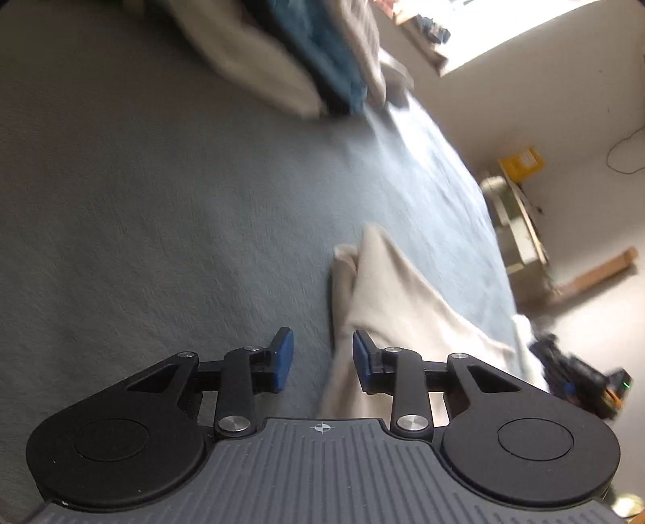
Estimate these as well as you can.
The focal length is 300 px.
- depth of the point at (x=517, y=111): 4.6 feet.
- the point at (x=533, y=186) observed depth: 5.9 feet.
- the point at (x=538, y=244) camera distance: 4.4 feet.
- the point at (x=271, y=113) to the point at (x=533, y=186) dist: 7.4 feet.
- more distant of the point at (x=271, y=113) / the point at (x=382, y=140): The point at (x=382, y=140).
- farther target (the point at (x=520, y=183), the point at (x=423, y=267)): The point at (x=520, y=183).
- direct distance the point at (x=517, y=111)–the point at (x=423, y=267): 5.9 feet.
